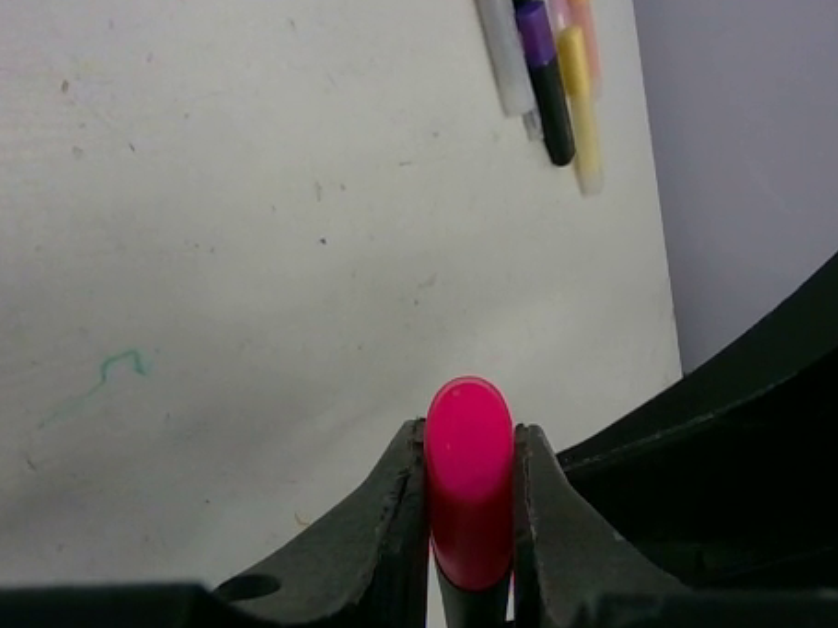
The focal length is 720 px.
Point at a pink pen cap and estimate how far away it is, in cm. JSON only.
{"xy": [470, 485], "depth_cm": 12.2}
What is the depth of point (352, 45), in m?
0.314
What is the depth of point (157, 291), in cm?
22.5
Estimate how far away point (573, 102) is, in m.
0.488
